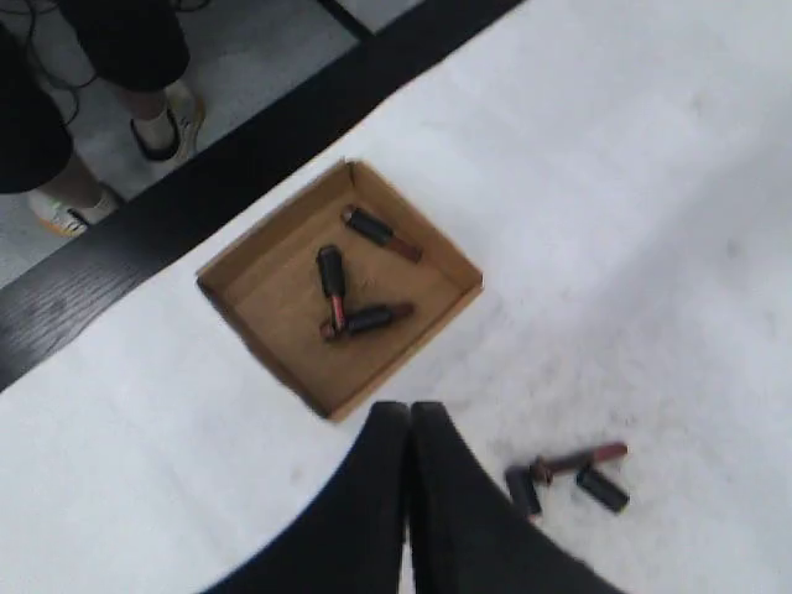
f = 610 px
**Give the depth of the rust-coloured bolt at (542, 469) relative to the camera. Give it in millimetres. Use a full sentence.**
The estimated depth of the rust-coloured bolt at (542, 469) from the camera is 437 millimetres.

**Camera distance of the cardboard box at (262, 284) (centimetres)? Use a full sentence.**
The cardboard box at (262, 284) has a depth from the camera of 47.5 centimetres.

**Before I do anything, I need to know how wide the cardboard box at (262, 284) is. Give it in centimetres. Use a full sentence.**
Edge to edge, the cardboard box at (262, 284) spans 16.3 centimetres.

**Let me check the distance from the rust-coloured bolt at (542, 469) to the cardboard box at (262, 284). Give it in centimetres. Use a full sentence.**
The estimated distance from the cardboard box at (262, 284) to the rust-coloured bolt at (542, 469) is 24.9 centimetres.

